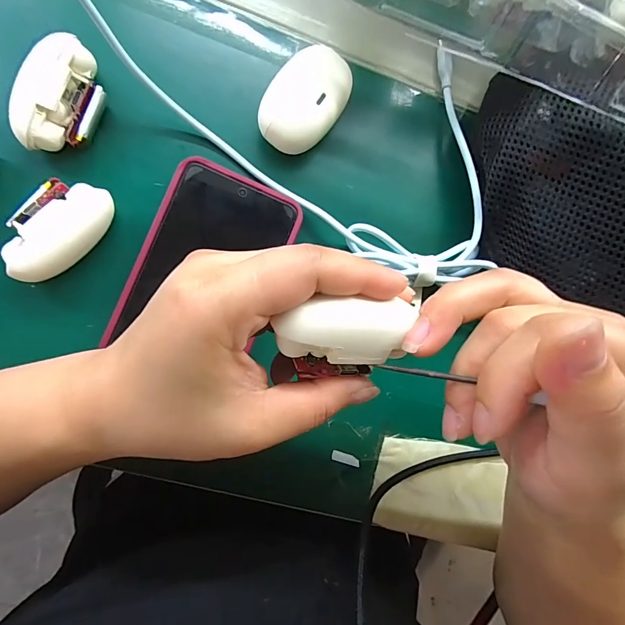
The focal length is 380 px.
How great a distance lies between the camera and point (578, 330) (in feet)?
0.331

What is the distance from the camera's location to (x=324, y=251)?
13.3 cm

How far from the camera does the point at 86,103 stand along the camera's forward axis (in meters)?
0.216

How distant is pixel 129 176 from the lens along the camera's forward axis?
239mm

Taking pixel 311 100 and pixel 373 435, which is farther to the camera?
pixel 373 435

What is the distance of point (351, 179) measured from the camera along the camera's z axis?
0.868ft

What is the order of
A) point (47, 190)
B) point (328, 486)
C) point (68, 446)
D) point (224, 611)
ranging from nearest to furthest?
point (68, 446), point (224, 611), point (47, 190), point (328, 486)

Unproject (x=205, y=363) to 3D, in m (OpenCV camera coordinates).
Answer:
(-0.035, 0.017, 0.126)

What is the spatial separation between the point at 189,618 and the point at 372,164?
0.916 feet

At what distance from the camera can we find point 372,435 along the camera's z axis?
0.260 metres

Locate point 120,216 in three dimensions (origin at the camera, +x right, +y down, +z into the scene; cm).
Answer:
(-12.0, -6.0, 24.0)

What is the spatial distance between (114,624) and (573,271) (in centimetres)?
29.7

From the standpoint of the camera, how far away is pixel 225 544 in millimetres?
219

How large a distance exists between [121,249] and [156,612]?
0.645 ft

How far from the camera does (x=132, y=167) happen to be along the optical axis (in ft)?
0.785

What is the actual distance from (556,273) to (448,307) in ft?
0.422

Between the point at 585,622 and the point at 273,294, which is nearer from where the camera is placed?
the point at 273,294

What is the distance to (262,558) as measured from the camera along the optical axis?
0.715 ft

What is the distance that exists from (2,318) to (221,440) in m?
0.178

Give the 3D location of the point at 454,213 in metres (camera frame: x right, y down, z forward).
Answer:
(0.096, -0.066, 0.257)

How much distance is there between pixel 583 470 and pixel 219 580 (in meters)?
0.183

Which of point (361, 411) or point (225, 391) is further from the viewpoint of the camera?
point (361, 411)

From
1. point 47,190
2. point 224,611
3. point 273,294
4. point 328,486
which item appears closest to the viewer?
point 273,294
